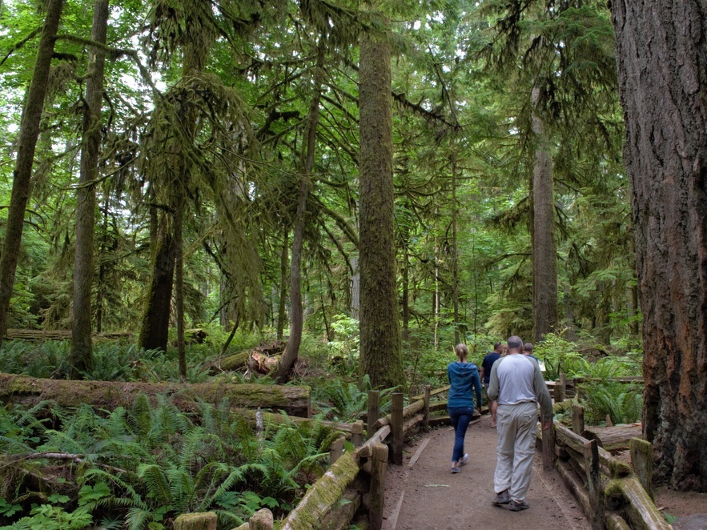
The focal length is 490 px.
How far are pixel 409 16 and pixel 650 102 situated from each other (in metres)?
6.64

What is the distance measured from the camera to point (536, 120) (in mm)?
17771

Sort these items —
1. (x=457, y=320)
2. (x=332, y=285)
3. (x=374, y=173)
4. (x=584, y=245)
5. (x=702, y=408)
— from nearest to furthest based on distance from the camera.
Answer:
(x=702, y=408) → (x=374, y=173) → (x=332, y=285) → (x=457, y=320) → (x=584, y=245)

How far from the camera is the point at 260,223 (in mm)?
10859

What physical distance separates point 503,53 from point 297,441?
9.69 m

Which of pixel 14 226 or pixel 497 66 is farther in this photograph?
pixel 497 66

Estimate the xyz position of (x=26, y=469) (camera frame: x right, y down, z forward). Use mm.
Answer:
(-3027, 1898, 4621)

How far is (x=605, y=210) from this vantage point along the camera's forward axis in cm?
1444

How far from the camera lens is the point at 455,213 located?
58.4 ft

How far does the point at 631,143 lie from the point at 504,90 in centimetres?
1145

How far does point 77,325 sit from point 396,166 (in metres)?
12.4

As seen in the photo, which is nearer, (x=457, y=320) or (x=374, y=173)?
(x=374, y=173)

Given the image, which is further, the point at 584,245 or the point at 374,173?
the point at 584,245

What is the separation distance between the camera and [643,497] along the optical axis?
3.65 metres

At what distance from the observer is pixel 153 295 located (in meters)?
12.5

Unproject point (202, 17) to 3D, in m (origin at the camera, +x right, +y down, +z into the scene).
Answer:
(-2.57, -4.22, 8.36)

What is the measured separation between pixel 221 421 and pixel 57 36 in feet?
17.2

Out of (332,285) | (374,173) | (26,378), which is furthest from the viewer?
(332,285)

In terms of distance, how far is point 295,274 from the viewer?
35.4 ft

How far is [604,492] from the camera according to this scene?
4.55m

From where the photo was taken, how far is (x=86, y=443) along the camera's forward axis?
552cm

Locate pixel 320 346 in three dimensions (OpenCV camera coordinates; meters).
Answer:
(-1.06, 2.64, 15.82)

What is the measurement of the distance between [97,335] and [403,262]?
9.94 metres
